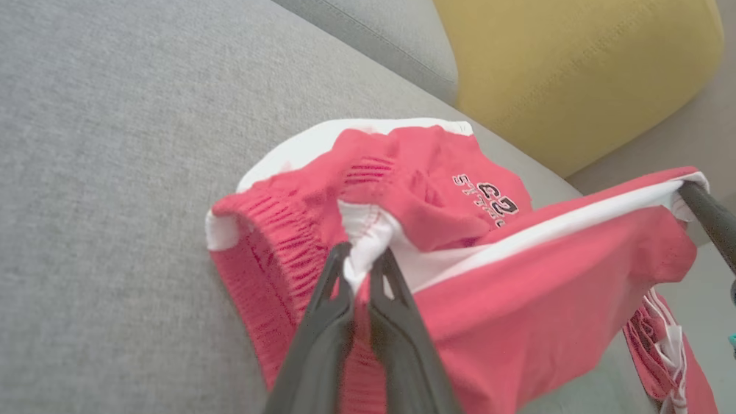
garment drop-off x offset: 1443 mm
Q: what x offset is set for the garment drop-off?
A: The garment drop-off x offset is 1443 mm.
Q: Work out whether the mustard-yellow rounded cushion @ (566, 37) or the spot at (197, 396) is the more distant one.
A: mustard-yellow rounded cushion @ (566, 37)
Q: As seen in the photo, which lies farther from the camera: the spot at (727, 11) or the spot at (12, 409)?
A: spot at (727, 11)
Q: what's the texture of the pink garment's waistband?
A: gathered, elastic-looking ruching
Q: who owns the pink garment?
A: can't tell from the photo
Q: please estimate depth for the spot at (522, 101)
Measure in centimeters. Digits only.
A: 61.8
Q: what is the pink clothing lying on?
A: It's on a grey fabric surface that looks like a sofa.
